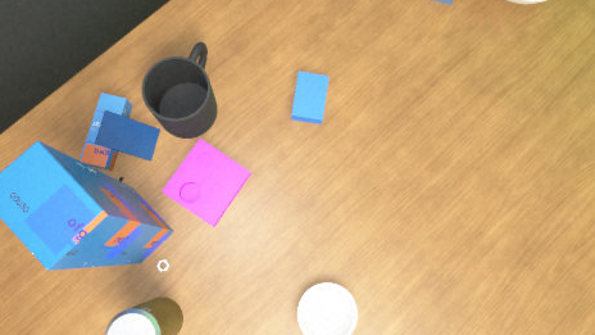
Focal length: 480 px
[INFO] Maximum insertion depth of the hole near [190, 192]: 0.4in
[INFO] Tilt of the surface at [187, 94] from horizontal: 0 deg
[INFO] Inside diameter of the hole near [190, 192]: 1.1in
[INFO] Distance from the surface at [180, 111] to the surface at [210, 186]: 4.4in
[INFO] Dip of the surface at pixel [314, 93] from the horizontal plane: 0 deg
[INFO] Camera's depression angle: 79 deg
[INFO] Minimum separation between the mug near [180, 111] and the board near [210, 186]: 0.3in
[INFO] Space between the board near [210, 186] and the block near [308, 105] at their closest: 3.5in
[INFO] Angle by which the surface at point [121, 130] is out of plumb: 56 deg
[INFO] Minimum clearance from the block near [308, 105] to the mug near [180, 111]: 3.9in
